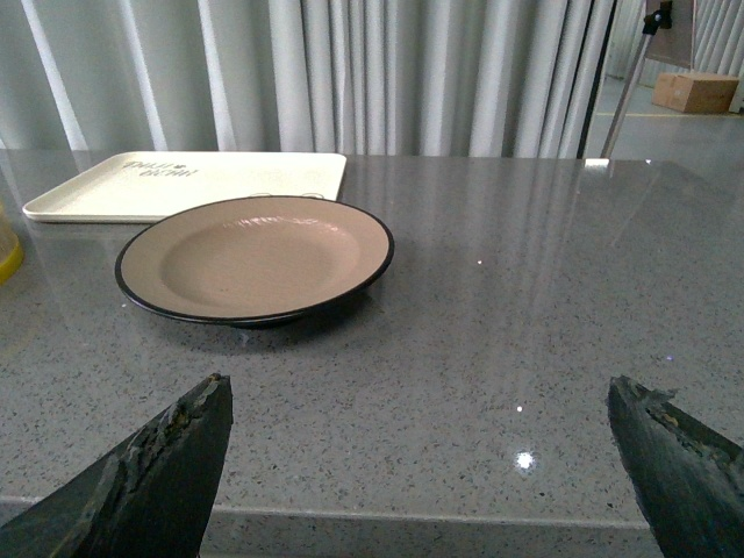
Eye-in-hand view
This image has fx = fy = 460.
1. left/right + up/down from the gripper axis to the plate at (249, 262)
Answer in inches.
Move the gripper 4.7 inches left and 4.8 inches down.
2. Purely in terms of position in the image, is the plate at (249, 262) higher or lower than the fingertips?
The plate at (249, 262) is higher in the image.
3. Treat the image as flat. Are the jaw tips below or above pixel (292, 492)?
The jaw tips appear above pixel (292, 492) in the image.
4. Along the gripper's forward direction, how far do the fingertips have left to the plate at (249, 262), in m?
Roughly 0.298 metres.
